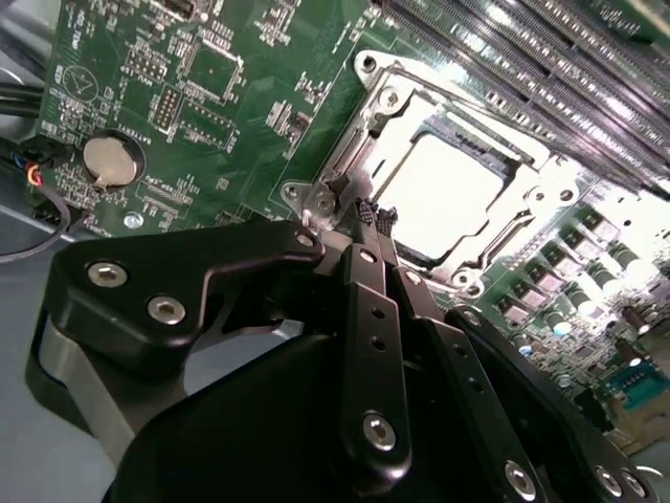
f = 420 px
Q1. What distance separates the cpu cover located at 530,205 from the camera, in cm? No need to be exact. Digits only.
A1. 16

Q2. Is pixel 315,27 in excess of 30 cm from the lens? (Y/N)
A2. N

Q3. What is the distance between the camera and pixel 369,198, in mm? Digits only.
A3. 159

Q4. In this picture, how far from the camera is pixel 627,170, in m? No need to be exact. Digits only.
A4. 0.16

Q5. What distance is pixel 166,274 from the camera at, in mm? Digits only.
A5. 80

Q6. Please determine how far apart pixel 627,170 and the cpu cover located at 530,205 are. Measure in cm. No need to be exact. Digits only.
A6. 4

